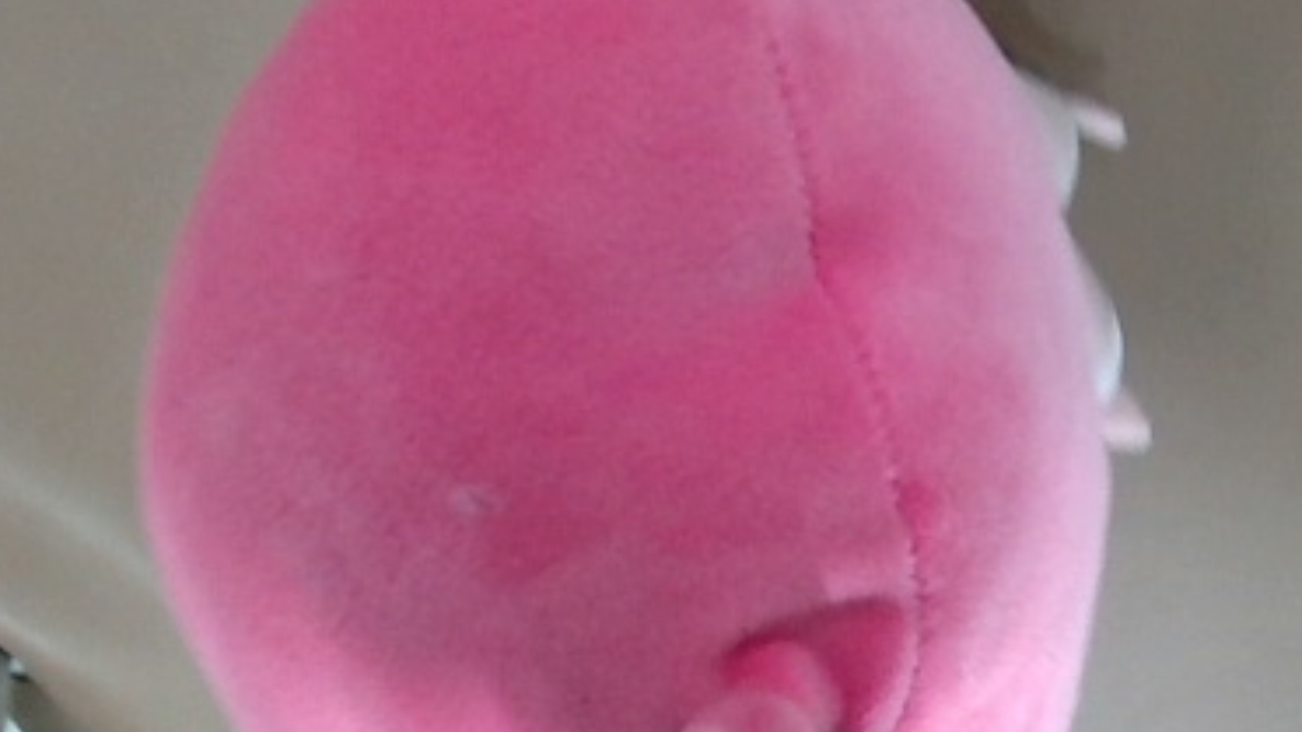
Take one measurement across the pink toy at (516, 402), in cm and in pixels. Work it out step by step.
Actual span ≈ 13.7 cm
Edge pixels: (147, 406), (1096, 397)
Span in pixels = √((1096 - 147)² + (406 - 397)²) = 949 px
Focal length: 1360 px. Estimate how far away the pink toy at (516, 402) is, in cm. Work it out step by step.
Depth = focal length · actual span / span in pixels = 1360 · 13.7 / 949 = 19.6 cm
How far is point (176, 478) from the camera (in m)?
0.18
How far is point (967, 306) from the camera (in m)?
0.19
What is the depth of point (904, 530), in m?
0.17
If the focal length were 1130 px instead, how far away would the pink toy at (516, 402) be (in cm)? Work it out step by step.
Depth = focal length · actual span / span in pixels = 1130 · 13.7 / 949 = 16.3 cm
